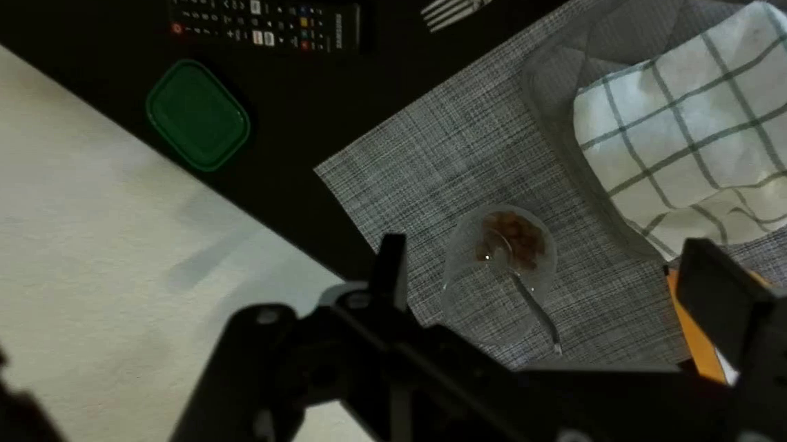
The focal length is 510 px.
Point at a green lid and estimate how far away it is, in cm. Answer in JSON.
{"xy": [199, 118], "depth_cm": 48.1}
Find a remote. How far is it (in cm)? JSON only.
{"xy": [288, 25], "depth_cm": 40.6}
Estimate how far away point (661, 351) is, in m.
0.468
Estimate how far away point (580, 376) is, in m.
0.095
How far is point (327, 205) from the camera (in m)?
0.493
